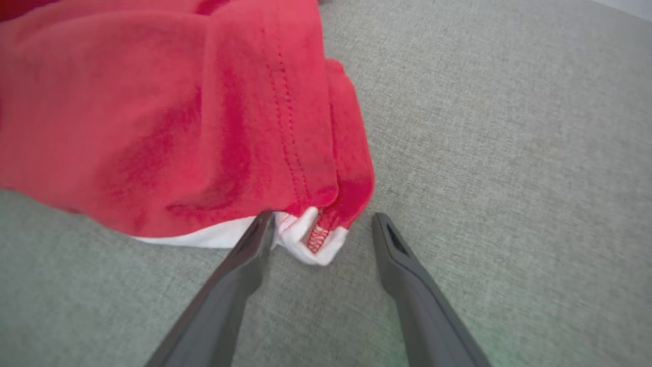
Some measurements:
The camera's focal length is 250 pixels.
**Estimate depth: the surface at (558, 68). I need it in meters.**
It's about 0.122 meters away.

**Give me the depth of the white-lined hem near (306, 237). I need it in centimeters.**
It's 9.3 centimeters away.

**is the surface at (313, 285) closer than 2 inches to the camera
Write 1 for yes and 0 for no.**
0

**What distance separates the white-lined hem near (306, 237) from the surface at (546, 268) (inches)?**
Best guess: 3.4 inches.

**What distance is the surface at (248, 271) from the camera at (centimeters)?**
Close to 8.0 centimeters.

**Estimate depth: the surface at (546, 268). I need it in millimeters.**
Depth: 84 millimeters.

